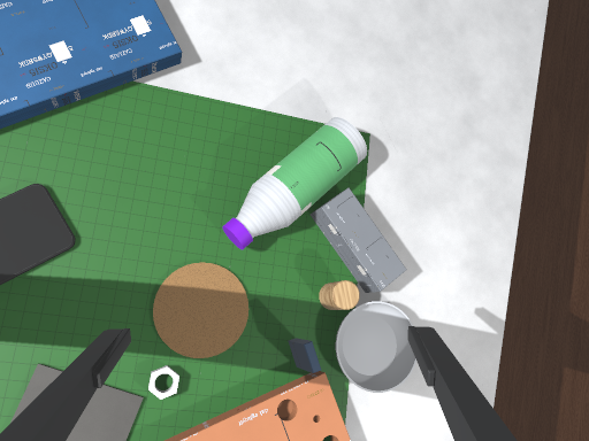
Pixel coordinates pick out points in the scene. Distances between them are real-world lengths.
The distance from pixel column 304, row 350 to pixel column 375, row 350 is 10 centimetres.
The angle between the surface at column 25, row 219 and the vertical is 90 deg.
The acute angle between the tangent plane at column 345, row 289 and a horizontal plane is 0 deg.
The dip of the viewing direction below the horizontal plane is 71 deg.
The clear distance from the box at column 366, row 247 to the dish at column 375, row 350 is 1 centimetre.
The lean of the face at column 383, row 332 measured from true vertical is 90 deg.
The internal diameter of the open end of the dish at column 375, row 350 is 9 centimetres.
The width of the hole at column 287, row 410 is 2 centimetres.
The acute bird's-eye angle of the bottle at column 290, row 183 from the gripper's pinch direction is 42 deg.
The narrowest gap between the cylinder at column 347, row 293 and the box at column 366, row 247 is 2 centimetres.
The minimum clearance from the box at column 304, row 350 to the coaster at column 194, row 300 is 5 centimetres.
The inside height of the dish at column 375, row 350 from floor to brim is 2 centimetres.
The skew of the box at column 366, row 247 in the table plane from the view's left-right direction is 53 deg.
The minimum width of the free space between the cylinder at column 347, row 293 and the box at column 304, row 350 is 4 centimetres.
